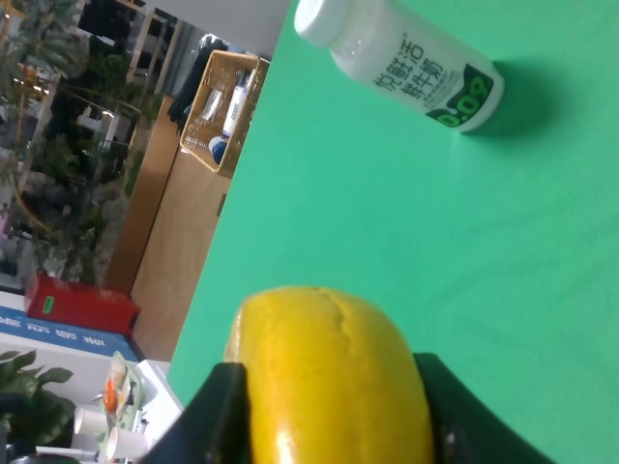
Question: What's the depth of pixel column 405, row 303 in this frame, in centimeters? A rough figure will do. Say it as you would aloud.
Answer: Forty-three centimetres

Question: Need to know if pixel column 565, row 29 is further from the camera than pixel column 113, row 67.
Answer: No

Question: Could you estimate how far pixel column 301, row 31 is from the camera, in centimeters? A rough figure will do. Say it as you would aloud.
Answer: Thirty-six centimetres

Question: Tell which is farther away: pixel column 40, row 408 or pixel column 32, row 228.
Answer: Pixel column 32, row 228

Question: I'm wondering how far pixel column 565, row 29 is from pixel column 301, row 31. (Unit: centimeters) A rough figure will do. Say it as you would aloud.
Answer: Seventeen centimetres

